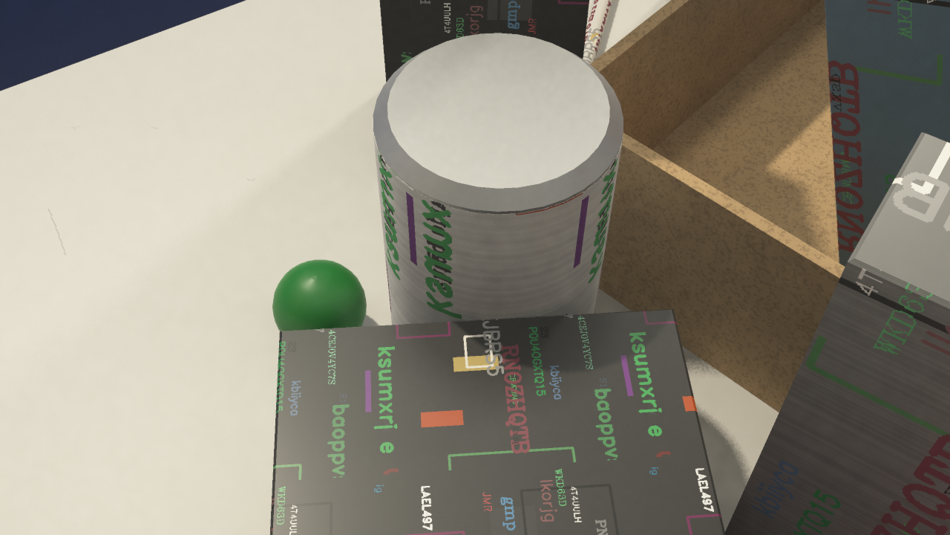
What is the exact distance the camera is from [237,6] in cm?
49.3

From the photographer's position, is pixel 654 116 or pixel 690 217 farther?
pixel 654 116

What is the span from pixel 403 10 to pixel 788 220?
0.559 ft

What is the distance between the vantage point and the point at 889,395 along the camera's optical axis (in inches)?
8.29

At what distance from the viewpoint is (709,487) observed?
0.26 meters

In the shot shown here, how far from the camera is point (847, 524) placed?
0.25 metres

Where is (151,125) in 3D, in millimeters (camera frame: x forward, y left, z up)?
(445, 135, 59)

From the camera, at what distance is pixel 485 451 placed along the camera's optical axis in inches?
10.61

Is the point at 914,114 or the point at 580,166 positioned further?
the point at 914,114

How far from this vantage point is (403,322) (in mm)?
323

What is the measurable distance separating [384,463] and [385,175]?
0.07m

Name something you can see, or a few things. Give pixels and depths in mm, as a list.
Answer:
- can (495, 180): 262 mm

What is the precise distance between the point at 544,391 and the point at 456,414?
0.02 meters

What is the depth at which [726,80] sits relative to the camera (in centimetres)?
45.5

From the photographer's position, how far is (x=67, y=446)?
1.157 ft

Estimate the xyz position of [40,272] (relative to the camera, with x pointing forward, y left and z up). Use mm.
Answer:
(397, 162, -2)

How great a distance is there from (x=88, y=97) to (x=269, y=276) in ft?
0.43

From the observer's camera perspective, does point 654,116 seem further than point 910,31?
Yes
